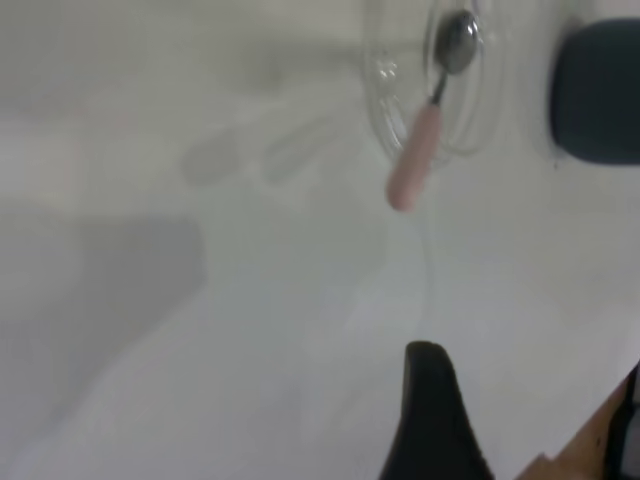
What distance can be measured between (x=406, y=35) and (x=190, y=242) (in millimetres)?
139

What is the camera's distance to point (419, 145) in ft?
0.651

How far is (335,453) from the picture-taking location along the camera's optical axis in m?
0.277

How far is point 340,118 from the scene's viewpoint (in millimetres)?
239

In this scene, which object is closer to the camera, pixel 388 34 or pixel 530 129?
pixel 388 34

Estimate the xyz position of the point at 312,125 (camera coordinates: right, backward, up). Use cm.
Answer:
(-0.5, -22.7, 4.5)

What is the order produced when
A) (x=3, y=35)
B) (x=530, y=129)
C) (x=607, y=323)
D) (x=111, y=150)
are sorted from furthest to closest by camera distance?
(x=607, y=323) > (x=530, y=129) > (x=111, y=150) > (x=3, y=35)

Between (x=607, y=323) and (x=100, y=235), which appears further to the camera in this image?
(x=607, y=323)

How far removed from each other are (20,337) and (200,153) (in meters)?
0.072

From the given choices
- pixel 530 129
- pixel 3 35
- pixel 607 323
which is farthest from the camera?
pixel 607 323

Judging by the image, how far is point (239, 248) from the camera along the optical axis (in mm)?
208

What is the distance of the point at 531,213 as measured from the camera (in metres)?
0.419

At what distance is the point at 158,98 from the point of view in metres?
0.174

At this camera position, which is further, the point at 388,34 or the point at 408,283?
the point at 408,283

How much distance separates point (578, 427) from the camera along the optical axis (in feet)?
2.074

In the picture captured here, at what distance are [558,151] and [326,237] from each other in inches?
10.28

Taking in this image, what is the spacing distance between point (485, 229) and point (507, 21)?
0.382 ft

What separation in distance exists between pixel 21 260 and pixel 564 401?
1.753ft

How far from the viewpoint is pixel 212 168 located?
193 mm

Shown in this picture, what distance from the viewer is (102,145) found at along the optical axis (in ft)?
0.533

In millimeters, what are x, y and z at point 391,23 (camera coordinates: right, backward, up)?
(27, -255, 93)

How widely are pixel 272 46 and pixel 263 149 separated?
34 millimetres

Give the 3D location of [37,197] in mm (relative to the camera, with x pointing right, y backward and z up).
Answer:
(-71, -151, 12)
